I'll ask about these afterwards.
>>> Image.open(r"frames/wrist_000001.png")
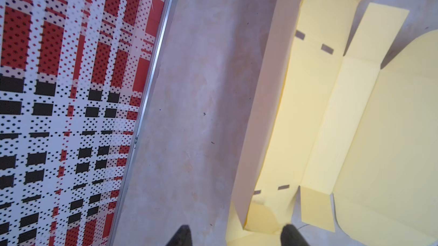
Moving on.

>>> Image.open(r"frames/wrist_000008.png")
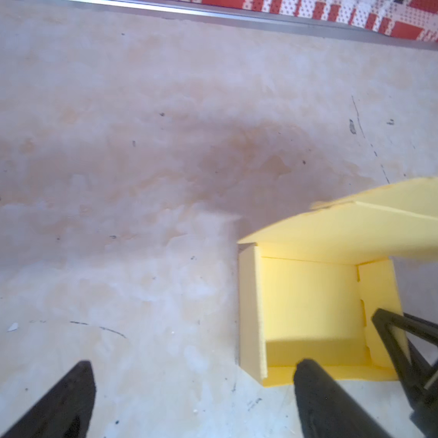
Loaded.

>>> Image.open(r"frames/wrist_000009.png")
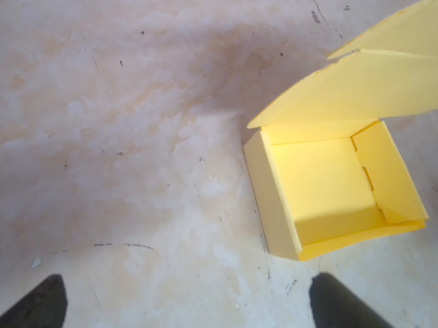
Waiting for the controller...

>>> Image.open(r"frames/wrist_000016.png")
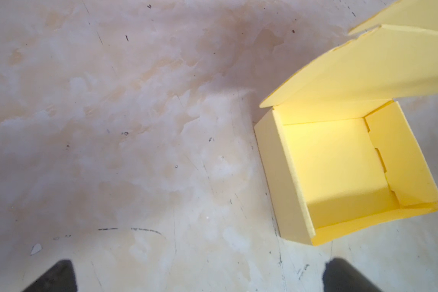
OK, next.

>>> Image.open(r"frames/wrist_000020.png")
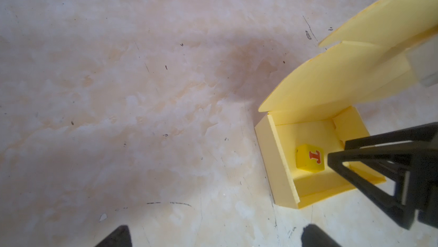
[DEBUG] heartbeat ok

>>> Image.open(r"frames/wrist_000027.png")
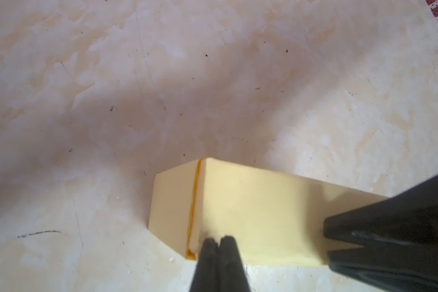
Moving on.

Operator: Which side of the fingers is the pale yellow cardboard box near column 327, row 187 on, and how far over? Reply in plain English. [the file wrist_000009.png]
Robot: Around 15.3 cm to the right.
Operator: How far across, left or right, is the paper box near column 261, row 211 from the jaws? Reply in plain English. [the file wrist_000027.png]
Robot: Probably 2.2 cm to the right.
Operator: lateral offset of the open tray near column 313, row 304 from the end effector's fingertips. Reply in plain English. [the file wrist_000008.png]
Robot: Roughly 12.6 cm to the right.
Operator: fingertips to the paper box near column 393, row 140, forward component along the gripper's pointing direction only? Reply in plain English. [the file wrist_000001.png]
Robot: Roughly 10.4 cm ahead of the tips.
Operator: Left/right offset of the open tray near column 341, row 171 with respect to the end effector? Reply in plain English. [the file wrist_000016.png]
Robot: Probably 15.1 cm to the right.
